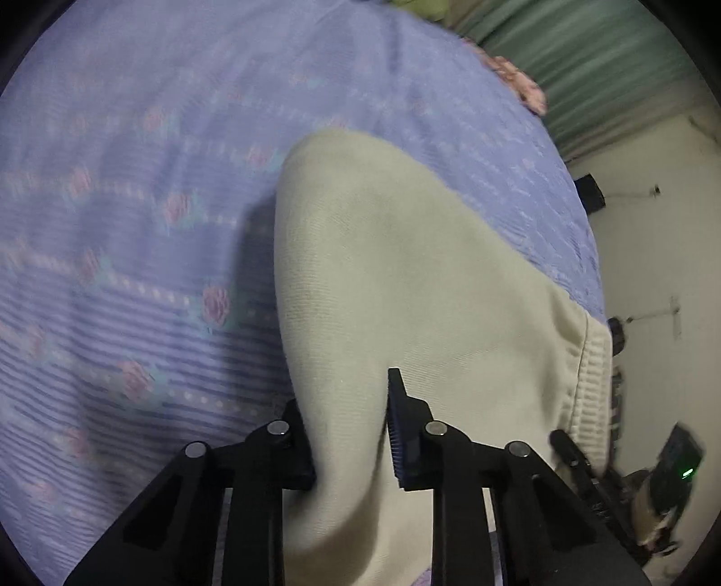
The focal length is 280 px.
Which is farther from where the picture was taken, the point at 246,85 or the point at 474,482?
the point at 246,85

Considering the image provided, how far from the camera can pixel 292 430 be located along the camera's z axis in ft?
0.269

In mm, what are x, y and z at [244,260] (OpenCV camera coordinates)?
(-61, -25, 140)

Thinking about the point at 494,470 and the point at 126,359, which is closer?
the point at 494,470

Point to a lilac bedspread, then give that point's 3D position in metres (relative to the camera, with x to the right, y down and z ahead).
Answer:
(135, 226), at (-0.125, -0.045, 0.114)

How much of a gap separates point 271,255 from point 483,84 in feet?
2.346

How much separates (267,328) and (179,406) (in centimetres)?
6.3

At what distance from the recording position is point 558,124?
1.381 m

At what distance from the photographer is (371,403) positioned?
0.094m

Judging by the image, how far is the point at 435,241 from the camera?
15.3 cm

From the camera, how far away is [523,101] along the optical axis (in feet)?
2.277

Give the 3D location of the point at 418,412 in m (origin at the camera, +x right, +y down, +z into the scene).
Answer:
(0.021, 0.037, 0.090)

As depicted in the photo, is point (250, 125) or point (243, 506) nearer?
point (243, 506)

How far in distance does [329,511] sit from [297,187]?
0.122m

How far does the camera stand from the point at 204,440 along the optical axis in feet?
0.368

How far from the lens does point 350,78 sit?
21.5 cm

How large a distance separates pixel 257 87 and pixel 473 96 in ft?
1.379

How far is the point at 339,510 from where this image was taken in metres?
0.072
